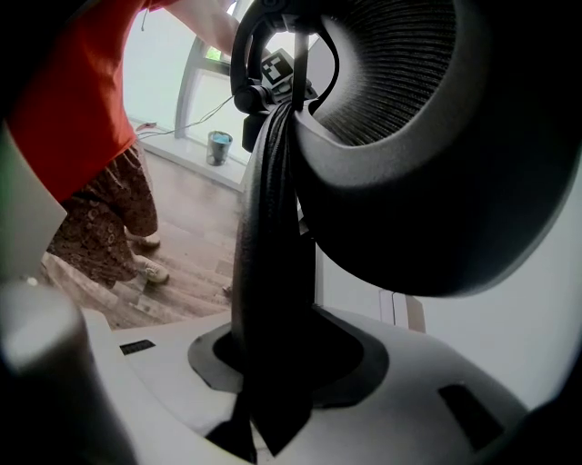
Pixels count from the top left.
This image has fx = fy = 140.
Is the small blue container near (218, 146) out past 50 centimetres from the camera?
Yes.
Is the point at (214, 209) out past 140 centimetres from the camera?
No.
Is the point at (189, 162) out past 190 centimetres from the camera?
No.
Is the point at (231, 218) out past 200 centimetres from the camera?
No.
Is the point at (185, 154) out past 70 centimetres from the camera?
Yes.
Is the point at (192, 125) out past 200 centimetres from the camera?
No.
